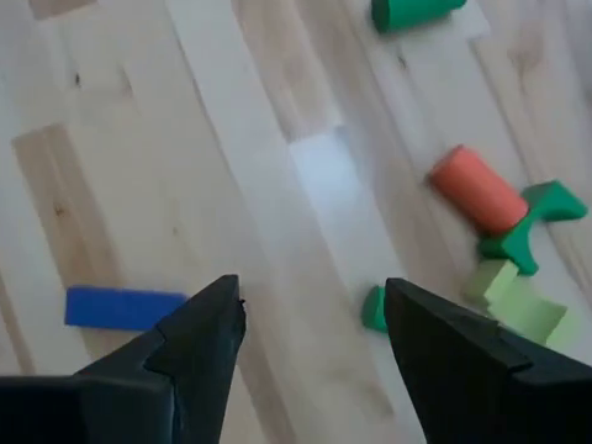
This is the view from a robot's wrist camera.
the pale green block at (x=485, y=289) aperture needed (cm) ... 2
